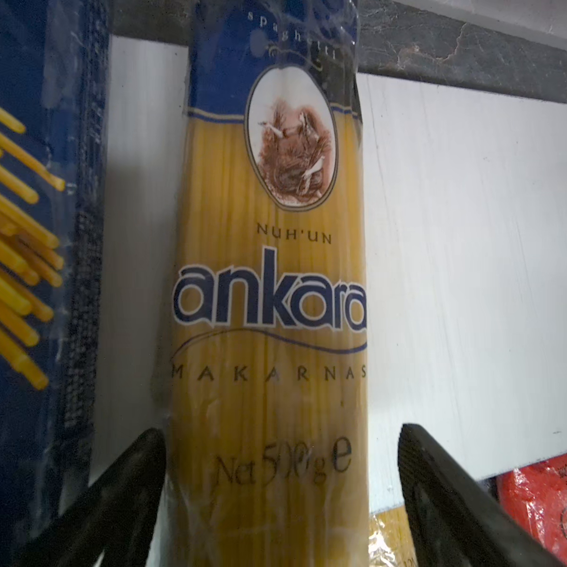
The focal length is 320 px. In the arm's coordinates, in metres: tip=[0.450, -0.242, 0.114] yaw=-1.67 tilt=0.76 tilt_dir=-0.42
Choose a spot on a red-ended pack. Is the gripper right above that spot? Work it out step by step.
Red-ended pack: pixel (553, 493)
Going straight down, the gripper lands at: (280, 453)
Error right in the image ~ 0.196 m
Error up in the image ~ -0.053 m
Image right, in the arm's axes = (cos(yaw), sin(yaw)) = (cos(-1.67), sin(-1.67)) = (-0.099, -0.995)
Image up, in the arm's axes = (-sin(yaw), cos(yaw)) = (0.995, -0.099)
Move = error right * image right + error up * image up = 0.196 * (-0.099, -0.995) + (-0.053) * (0.995, -0.099) = (-0.072, -0.190) m
New position = tip + move = (0.450, -0.242) + (-0.072, -0.190) = (0.378, -0.432) m
Distance to move = sqrt((-0.072)**2 + (-0.190)**2) = 0.203 m
Lined up (within 0.02 m)? 0.203 >= 0.02, so no
